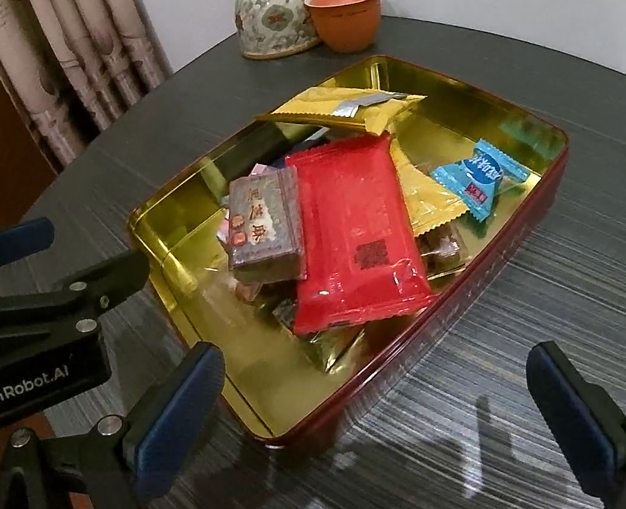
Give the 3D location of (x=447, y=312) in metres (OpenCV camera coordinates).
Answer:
(0.059, 0.026, 0.157)

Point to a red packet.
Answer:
[355,233]

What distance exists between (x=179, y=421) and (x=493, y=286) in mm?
175

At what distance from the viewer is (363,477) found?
154 millimetres

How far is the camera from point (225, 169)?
0.252 m

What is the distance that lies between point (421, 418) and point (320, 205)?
0.116 meters

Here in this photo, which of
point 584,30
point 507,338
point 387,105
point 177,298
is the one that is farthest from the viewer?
point 584,30

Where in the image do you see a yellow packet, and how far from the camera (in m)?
(353, 110), 0.185 m

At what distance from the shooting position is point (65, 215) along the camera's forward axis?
340 mm

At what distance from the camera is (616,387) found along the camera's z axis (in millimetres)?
137

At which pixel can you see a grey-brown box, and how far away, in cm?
(266,224), 15.4 cm

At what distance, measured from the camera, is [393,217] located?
0.166m

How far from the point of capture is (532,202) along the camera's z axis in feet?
0.538

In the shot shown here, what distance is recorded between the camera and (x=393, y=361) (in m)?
0.143

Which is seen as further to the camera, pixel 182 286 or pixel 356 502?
pixel 182 286

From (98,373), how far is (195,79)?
0.446 m

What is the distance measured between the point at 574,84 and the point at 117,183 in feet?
1.568

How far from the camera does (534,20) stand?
311 millimetres

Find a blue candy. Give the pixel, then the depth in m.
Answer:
(479, 179), 0.205 m

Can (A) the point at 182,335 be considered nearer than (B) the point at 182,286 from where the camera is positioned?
Yes

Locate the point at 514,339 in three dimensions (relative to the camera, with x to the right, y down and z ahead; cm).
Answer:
(10.4, 4.6, 17.1)
